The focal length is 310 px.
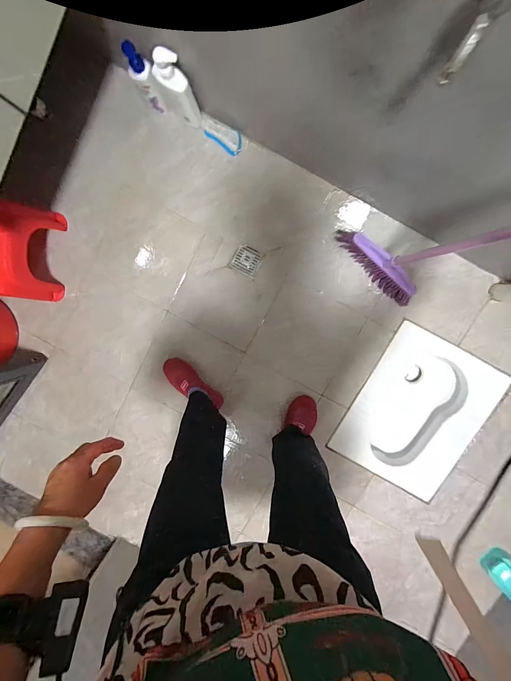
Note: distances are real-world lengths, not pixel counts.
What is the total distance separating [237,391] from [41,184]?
0.944m

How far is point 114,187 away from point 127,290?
0.347 metres

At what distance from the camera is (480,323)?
101.3cm

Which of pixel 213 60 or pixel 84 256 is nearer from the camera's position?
pixel 213 60

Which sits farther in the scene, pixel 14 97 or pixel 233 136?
pixel 233 136

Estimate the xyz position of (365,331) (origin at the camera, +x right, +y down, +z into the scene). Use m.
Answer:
(0.365, -0.030, 1.042)

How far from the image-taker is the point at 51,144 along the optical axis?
993 millimetres

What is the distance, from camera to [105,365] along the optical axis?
3.824ft

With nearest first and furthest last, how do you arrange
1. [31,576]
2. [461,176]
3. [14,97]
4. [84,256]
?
[31,576] → [14,97] → [461,176] → [84,256]

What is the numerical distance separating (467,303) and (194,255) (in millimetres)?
913

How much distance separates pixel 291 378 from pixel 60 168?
1.041 meters

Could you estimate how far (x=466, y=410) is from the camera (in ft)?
3.529

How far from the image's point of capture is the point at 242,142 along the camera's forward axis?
99.4cm

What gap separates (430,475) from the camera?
3.683 feet

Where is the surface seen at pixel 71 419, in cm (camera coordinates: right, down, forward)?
(-71.3, 30.6, 121.8)

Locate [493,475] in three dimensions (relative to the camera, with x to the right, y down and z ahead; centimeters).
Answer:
(80.1, 45.2, 105.6)

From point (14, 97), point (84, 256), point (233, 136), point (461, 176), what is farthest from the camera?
point (84, 256)

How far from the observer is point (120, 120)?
3.278ft

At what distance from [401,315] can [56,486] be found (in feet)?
3.313

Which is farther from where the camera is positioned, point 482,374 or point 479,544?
point 479,544

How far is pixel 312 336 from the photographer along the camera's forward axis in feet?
3.490

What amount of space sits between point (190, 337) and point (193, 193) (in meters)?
0.482

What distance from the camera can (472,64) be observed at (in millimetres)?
672
